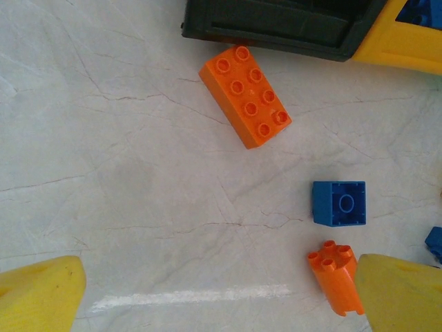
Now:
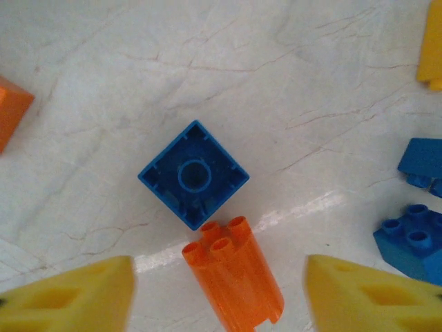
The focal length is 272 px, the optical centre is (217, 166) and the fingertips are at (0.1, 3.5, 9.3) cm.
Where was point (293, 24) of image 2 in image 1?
[396, 144]
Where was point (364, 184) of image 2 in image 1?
[408, 244]
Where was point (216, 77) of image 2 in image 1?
[358, 155]
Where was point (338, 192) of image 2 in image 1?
[395, 243]
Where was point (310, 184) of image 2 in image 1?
[384, 232]
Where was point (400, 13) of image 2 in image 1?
[438, 160]
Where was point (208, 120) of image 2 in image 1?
[349, 175]
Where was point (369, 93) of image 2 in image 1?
[419, 193]
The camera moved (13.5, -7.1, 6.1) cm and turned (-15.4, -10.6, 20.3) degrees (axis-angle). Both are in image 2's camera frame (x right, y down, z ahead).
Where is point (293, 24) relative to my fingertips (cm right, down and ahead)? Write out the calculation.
Match in image 1: (396, 144)
Lens distortion: small
With the camera's turn undone = (396, 144) rotated by (15.4, 10.6, -20.3) degrees = (463, -33)
Disparity in x = 463 − 293 = 170 px
Pixels from centre = 463 − 217 = 246 px
Depth = (focal length × move right − pixels from centre × move ahead) / disparity = (272 × 13.5 − 246 × 6.1) / 170 = (3672 − 1500.6) / 170 = 2171.4 / 170 = 12.8 cm
Right of the camera = (x − centre x) × depth / focal length = (293 − 217) × 12.8 / 272 = 3.6 cm
Down from the camera = (y − centre y) × depth / focal length = (24 − 166) × 12.8 / 272 = -6.7 cm
Offset = (right, down, depth) − fingertips = (3.6, -6.7, 12.8) − (0.1, 3.5, 9.3) = (3.5, -10.2, 3.5) cm
Would the fingertips close on that exact spot? no
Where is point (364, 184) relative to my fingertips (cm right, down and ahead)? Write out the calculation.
Match in image 1: (408, 244)
Lens distortion: small
With the camera's turn undone = (408, 244) rotated by (15.4, 10.6, -20.3) degrees = (498, 85)
Disparity in x = 498 − 364 = 134 px
Pixels from centre = 498 − 217 = 281 px
Depth = (focal length × move right − pixels from centre × move ahead) / disparity = (272 × 13.5 − 281 × 6.1) / 134 = (3672 − 1714.1) / 134 = 1957.9 / 134 = 14.6 cm
Right of the camera = (x − centre x) × depth / focal length = (364 − 217) × 14.6 / 272 = 7.9 cm
Down from the camera = (y − centre y) × depth / focal length = (184 − 166) × 14.6 / 272 = 1.0 cm
Offset = (right, down, depth) − fingertips = (7.9, 1.0, 14.6) − (0.1, 3.5, 9.3) = (7.8, -2.5, 5.3) cm
Would the fingertips close on that exact spot? no
